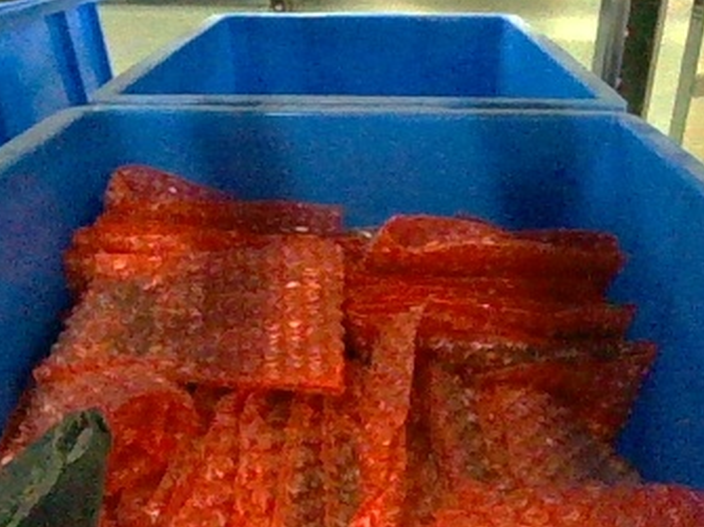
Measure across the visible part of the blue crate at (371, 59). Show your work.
Real span ≈ 35.4 cm
Edge pixels: (155, 56), (579, 63)
Span in the image = sqrt((579 - 155)^2 + (63 - 56)^2) = 424 px
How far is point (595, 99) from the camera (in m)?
0.571
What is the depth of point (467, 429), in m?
0.374
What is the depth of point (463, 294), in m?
0.437
